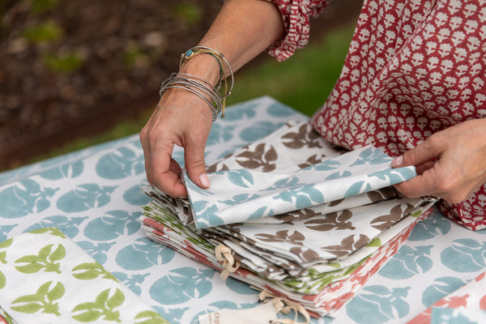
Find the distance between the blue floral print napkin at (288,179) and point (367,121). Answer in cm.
Approximately 12.2cm.
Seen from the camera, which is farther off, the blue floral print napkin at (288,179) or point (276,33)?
Point (276,33).
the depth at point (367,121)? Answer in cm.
Approximately 82.8cm.
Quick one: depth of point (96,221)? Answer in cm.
Approximately 81.4cm.
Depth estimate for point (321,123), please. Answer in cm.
Approximately 88.2cm.
